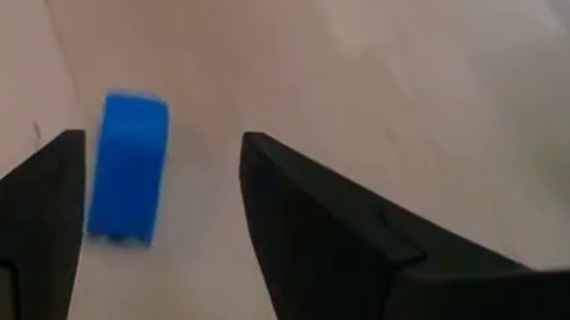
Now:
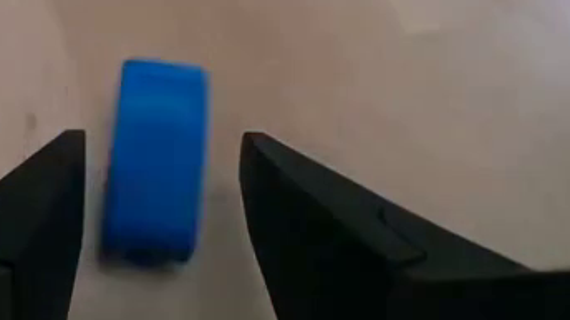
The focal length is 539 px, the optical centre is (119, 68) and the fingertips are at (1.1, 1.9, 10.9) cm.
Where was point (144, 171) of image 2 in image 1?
[118, 185]
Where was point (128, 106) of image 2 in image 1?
[108, 131]
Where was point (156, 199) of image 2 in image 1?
[126, 203]
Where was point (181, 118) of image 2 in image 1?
[147, 141]
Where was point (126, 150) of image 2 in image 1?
[105, 168]
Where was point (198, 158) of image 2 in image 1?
[158, 171]
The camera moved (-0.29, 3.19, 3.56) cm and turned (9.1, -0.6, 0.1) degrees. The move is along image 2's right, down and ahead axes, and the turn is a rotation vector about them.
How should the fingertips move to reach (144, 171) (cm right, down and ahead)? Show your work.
In image 1: (118, 185)
Lens distortion: small
With the camera's turn undone = (118, 185) rotated by (-9.1, 0.6, -0.1) degrees = (124, 279)
Disparity in y = 279 − 171 = 108 px
Pixels from centre = 279 − 68 = 211 px
Depth = (focal length × move down − pixels from centre × move ahead) / disparity = (539 × 3.19 − 211 × 3.56) / 108 = (1719.41 − 751.16) / 108 = 968.25 / 108 = 9.0 cm
Right of the camera = (x − centre x) × depth / focal length = (144 − 119) × 9.0 / 539 = 0.4 cm
Down from the camera = (y − centre y) × depth / focal length = (171 − 68) × 9.0 / 539 = 1.7 cm
From the fingertips = (right, down, depth) − fingertips = (0.4, 1.7, 9.0) − (1.1, 1.9, 10.9) = (-0.7, -0.2, -1.9) cm
Would the fingertips close on that exact spot? yes
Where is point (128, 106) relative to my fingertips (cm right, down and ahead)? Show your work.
In image 1: (108, 131)
Lens distortion: small
With the camera's turn undone = (108, 131) rotated by (-9.1, 0.6, -0.1) degrees = (114, 220)
Disparity in y = 220 − 106 = 114 px
Pixels from centre = 220 − 68 = 152 px
Depth = (focal length × move down − pixels from centre × move ahead) / disparity = (539 × 3.19 − 152 × 3.56) / 114 = (1719.41 − 541.12) / 114 = 1178.29 / 114 = 10.3 cm
Right of the camera = (x − centre x) × depth / focal length = (128 − 119) × 10.3 / 539 = 0.2 cm
Down from the camera = (y − centre y) × depth / focal length = (106 − 68) × 10.3 / 539 = 0.7 cm
From the fingertips = (right, down, depth) − fingertips = (0.2, 0.7, 10.3) − (1.1, 1.9, 10.9) = (-0.9, -1.2, -0.6) cm
Would the fingertips close on that exact spot? maybe
